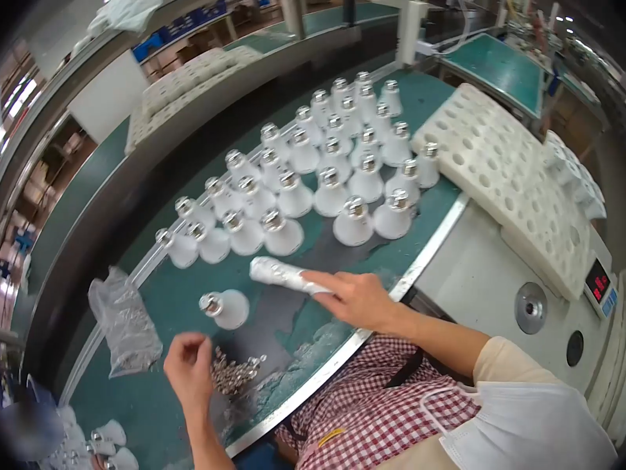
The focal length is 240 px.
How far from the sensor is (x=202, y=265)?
0.405 m

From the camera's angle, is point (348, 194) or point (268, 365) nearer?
point (268, 365)

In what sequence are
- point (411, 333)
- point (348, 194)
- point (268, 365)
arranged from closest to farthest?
point (411, 333), point (268, 365), point (348, 194)

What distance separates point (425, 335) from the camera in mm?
271

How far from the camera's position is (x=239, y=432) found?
0.280 metres

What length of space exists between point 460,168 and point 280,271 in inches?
14.83

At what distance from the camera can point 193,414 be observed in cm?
20.8

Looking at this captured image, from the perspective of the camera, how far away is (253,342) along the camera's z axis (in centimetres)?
34.3

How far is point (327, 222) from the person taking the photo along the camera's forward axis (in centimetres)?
41.0

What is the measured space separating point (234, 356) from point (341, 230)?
271mm

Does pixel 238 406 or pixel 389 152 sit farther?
pixel 389 152

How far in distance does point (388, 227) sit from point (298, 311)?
19.6 cm

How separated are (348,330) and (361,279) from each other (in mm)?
92

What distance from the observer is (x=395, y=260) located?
0.373m

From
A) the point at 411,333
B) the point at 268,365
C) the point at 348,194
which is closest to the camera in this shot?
the point at 411,333

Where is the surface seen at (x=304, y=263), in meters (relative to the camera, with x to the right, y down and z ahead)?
(-0.013, 0.045, 0.384)

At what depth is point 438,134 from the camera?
40.5 centimetres

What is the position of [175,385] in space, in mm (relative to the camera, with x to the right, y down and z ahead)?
(-174, 186, 219)

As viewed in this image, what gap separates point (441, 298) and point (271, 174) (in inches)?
15.09

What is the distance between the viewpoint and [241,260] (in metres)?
0.399

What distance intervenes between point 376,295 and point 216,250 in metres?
0.277

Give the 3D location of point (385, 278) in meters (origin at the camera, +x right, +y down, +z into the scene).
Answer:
(0.113, 0.068, 0.360)
